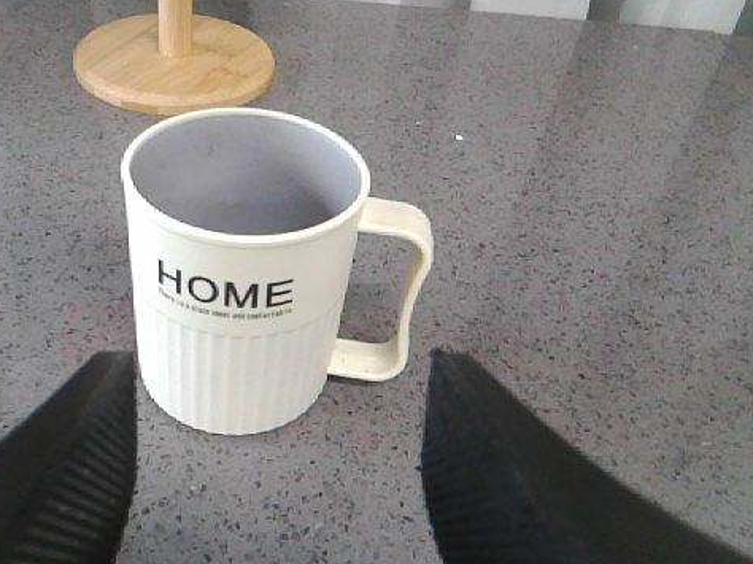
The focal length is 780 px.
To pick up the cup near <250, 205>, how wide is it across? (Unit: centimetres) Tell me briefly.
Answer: The cup near <250, 205> measures 10.3 cm across.
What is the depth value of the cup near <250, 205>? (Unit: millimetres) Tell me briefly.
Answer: From the lens, the cup near <250, 205> is about 320 mm away.
